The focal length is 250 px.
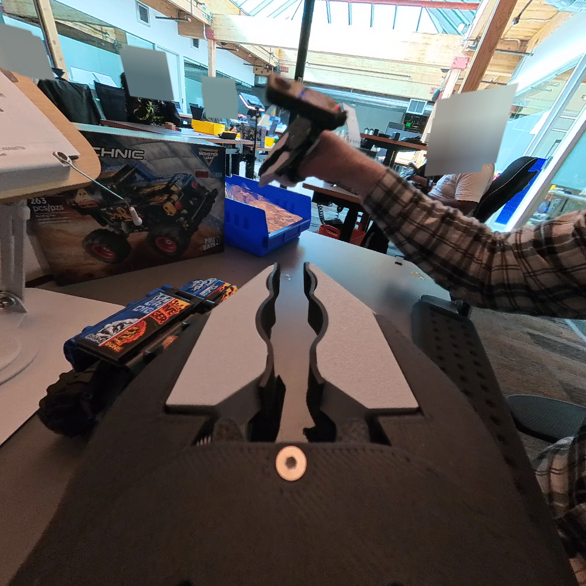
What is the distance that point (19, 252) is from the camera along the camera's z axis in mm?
245

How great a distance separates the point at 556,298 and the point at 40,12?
25.016 ft

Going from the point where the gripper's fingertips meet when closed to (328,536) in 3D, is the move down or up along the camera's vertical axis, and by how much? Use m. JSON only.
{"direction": "down", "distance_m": 0.056}

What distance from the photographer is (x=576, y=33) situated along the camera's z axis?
331.1cm

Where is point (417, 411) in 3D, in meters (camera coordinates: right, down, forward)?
(0.032, 0.030, 0.063)

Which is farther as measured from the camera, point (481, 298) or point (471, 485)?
point (481, 298)

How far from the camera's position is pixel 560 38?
11.835ft

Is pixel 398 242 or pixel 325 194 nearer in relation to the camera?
pixel 398 242

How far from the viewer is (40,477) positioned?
0.173 meters

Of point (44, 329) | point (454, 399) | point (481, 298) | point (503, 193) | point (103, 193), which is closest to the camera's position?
point (454, 399)

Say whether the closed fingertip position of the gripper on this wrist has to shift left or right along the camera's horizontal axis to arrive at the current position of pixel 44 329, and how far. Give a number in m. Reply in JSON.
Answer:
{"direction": "left", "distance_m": 0.276}

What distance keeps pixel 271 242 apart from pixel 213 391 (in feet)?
1.478

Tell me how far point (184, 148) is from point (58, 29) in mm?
7244

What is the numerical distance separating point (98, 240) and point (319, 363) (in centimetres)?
39.9

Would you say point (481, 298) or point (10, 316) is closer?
point (10, 316)

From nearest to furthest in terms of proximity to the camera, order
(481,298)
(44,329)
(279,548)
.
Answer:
(279,548), (44,329), (481,298)

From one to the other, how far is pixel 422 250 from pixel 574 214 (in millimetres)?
183

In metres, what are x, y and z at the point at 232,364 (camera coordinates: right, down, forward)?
(-0.019, 0.022, 0.075)

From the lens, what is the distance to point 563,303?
0.335m

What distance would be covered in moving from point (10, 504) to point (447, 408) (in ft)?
0.876

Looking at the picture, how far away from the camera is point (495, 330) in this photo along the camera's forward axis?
1787 millimetres

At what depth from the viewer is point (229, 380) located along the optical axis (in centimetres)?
7.0

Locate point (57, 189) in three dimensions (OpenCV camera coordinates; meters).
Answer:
(-0.217, -0.095, 0.226)

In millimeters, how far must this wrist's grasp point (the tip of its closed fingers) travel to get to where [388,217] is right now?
338

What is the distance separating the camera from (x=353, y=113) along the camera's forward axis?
199.7 centimetres

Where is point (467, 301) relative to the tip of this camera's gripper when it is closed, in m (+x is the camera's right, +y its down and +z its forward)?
(0.312, 0.030, 0.289)

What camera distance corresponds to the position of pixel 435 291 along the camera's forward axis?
1.759ft
